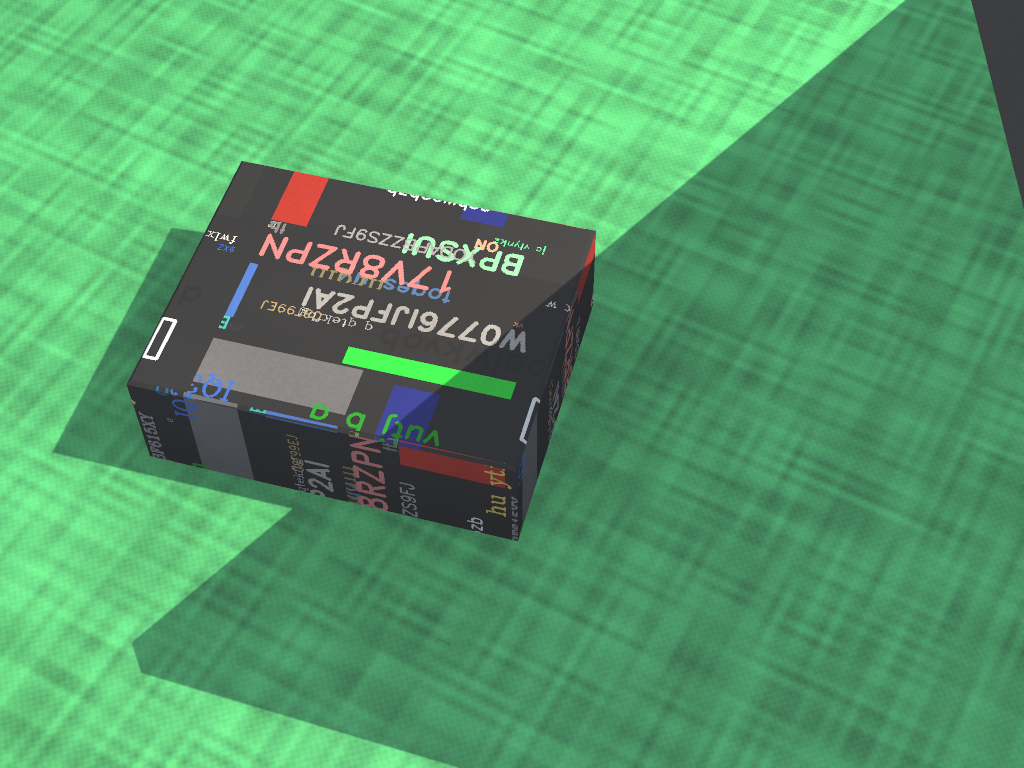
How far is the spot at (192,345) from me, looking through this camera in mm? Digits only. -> 345
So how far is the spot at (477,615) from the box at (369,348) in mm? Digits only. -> 59
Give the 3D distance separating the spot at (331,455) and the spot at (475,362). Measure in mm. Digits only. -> 35
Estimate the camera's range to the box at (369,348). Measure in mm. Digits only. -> 344
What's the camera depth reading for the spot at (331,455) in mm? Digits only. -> 341
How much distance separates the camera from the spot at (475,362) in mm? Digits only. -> 342
